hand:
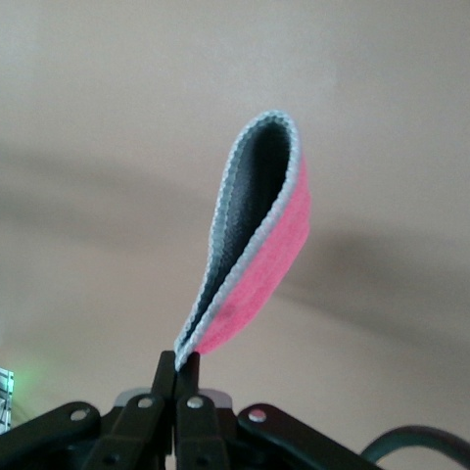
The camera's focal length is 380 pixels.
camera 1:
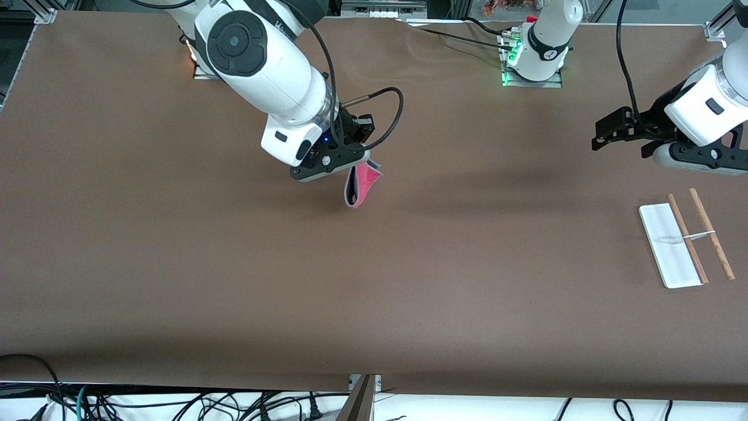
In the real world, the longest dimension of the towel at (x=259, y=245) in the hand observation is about 10.4cm.
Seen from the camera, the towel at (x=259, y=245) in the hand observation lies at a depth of 16.3cm.
